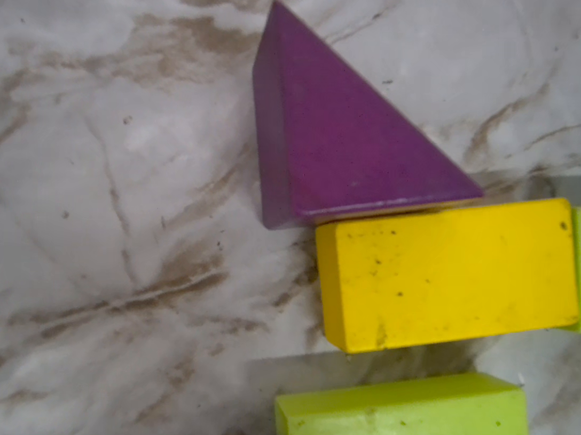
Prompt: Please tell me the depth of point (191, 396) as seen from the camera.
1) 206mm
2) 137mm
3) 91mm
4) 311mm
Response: 3

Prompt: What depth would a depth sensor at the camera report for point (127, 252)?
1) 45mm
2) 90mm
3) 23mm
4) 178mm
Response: 2

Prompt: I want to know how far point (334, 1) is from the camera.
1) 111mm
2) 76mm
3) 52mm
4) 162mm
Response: 1

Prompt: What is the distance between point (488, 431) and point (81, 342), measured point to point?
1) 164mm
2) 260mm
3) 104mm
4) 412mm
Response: 3

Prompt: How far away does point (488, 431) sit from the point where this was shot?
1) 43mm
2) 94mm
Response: 2

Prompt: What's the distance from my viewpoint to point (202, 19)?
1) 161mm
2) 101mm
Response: 2

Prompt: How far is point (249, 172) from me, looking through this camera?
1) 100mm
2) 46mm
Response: 1

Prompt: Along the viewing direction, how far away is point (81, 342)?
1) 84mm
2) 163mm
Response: 1

